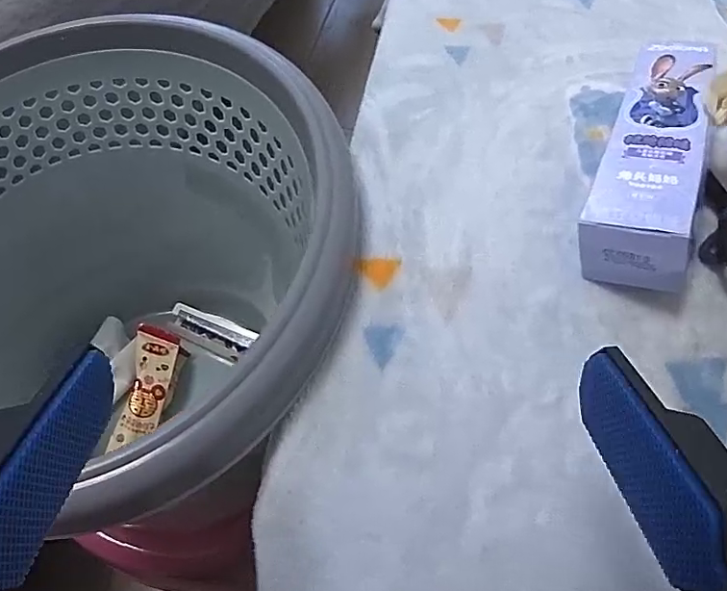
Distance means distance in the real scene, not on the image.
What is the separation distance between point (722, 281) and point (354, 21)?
39.43 inches

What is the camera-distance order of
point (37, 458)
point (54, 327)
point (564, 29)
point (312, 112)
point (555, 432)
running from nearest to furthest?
point (37, 458)
point (555, 432)
point (312, 112)
point (564, 29)
point (54, 327)

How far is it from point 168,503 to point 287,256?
0.617 feet

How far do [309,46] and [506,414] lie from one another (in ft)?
3.155

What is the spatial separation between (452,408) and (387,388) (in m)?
0.023

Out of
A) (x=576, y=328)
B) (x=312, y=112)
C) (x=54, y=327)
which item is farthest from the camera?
(x=54, y=327)

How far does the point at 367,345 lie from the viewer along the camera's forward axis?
0.207m

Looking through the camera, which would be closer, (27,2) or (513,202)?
(513,202)

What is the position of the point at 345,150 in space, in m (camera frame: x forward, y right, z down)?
(0.234, -0.007, -0.058)

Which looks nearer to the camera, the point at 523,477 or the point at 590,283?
the point at 523,477

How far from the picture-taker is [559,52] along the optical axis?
0.305 meters

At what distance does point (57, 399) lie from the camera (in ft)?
0.293

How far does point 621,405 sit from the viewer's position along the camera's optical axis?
3.91 inches

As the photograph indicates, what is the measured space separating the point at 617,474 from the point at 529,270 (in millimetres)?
136

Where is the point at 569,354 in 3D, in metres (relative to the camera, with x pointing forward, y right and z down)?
(0.208, 0.075, 0.024)

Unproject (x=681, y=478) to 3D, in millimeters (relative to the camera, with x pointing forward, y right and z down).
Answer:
(77, 47, 30)

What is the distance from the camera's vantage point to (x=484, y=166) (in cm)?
25.5

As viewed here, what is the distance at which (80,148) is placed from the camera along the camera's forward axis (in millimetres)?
333

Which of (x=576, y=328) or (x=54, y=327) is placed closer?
(x=576, y=328)

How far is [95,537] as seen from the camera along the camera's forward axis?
395 mm

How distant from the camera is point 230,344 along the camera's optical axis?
0.454 meters

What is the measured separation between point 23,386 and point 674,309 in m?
0.409

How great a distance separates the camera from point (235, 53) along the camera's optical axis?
0.869 feet
